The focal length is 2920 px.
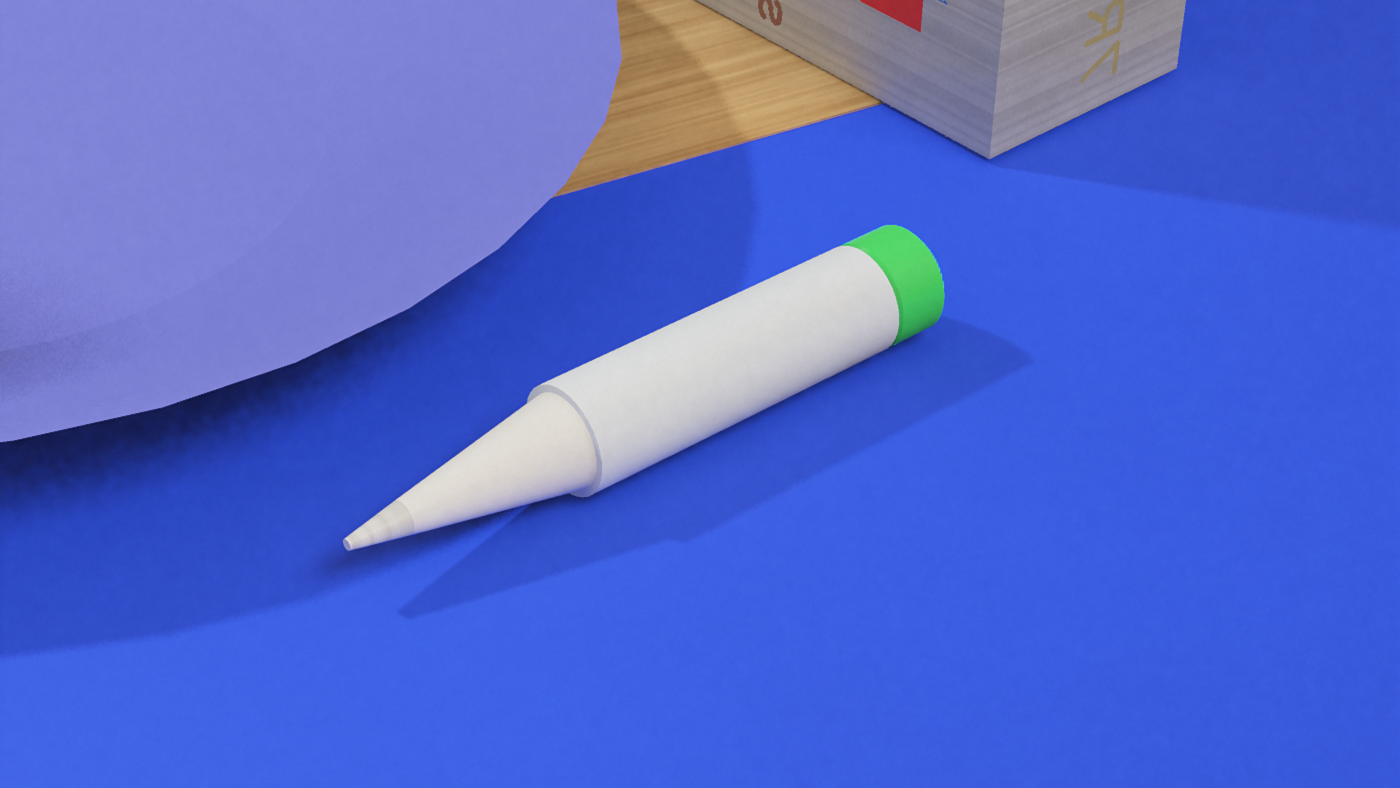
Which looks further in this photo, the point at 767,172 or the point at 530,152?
the point at 767,172

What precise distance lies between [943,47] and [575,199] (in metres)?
0.069

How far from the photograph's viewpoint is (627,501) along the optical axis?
424 mm

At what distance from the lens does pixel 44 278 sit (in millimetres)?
460

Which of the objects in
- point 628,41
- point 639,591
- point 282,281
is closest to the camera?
point 639,591

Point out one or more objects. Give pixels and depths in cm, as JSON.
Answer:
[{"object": "marker", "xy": [682, 383], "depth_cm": 42.3}]

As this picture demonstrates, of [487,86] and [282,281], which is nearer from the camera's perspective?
[282,281]

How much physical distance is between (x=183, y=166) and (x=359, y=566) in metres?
0.106

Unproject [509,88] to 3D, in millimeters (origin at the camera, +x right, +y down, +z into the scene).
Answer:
(-32, -51, 487)

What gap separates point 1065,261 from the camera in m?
0.480

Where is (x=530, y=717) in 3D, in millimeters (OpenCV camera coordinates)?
(-22, 43, 386)

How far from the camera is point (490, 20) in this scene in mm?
508

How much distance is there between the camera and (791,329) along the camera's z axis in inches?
17.11

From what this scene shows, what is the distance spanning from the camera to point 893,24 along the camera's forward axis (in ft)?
1.667

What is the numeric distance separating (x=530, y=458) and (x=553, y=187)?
5.6cm

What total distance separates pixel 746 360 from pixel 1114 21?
0.120 m

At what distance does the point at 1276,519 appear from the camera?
42.5cm

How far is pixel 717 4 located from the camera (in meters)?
0.543
